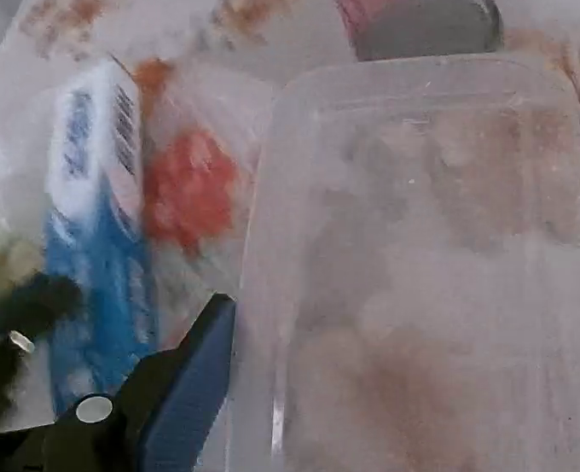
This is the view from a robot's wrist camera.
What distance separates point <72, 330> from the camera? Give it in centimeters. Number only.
21
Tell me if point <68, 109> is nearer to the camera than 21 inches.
yes
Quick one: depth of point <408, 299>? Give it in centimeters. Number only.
18
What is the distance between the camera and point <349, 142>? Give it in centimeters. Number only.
21
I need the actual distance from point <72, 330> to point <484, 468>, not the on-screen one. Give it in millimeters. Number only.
170
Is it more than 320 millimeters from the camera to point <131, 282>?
no
